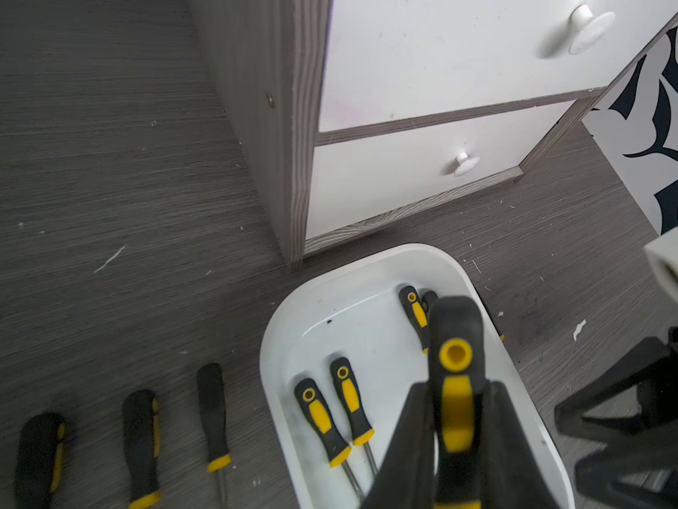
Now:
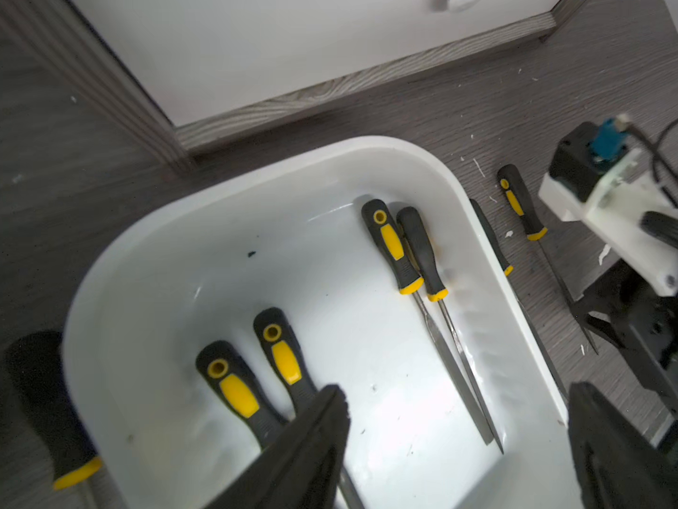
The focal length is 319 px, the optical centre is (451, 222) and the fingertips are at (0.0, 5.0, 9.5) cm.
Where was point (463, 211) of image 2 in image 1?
[469, 294]
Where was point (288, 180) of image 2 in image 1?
[357, 272]
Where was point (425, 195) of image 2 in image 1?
[442, 283]
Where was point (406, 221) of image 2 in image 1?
[429, 300]
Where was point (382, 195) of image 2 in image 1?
[413, 283]
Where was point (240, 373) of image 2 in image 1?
[321, 400]
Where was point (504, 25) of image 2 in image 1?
[488, 176]
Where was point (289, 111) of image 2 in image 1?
[360, 231]
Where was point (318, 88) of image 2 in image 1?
[376, 217]
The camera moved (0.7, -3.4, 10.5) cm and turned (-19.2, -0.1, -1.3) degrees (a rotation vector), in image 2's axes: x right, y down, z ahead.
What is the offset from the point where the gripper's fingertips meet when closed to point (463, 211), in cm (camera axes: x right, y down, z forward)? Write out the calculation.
In image 1: (469, 294)
Lens distortion: small, but non-square pixels can throw off triangulation
Estimated depth: about 16.9 cm
Right of the camera = (x - centre x) * depth / focal length = (463 - 451) * 16.9 / 319 = 0.6 cm
Down from the camera = (y - centre y) * depth / focal length = (211 - 222) * 16.9 / 319 = -0.6 cm
Offset = (right, down, depth) - fingertips = (0.6, -0.6, 16.9) - (0.0, 5.0, 9.5) = (0.6, -5.6, 7.4) cm
Would the fingertips close on that exact spot? no
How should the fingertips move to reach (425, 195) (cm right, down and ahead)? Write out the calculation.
In image 1: (442, 283)
Lens distortion: small, but non-square pixels can throw off triangulation
Estimated depth: about 18.6 cm
Right of the camera = (x - centre x) * depth / focal length = (425 - 451) * 18.6 / 319 = -1.5 cm
Down from the camera = (y - centre y) * depth / focal length = (195 - 222) * 18.6 / 319 = -1.6 cm
Offset = (right, down, depth) - fingertips = (-1.5, -1.6, 18.6) - (0.0, 5.0, 9.5) = (-1.5, -6.6, 9.1) cm
Would the fingertips close on that exact spot? no
